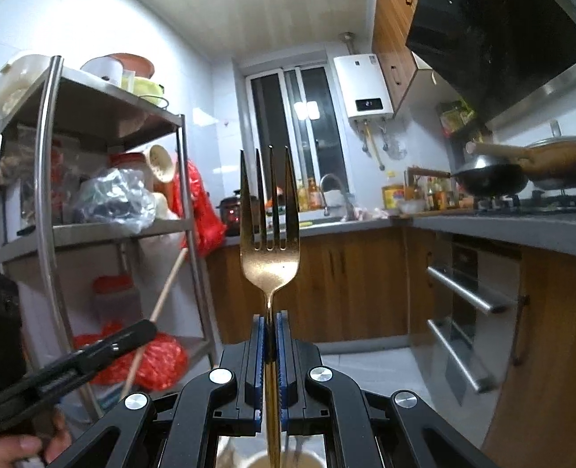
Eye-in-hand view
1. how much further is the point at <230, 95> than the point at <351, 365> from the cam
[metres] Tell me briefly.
Roughly 0.62 m.
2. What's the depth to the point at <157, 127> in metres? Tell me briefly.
0.85 m or so.
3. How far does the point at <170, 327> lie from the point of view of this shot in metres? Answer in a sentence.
The point at <170, 327> sits about 1.20 m away.
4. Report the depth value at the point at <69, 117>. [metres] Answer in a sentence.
The camera is 0.54 m from the point at <69, 117>.
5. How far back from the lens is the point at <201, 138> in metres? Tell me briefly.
About 1.82 m from the camera.
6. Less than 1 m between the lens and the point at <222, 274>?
No.
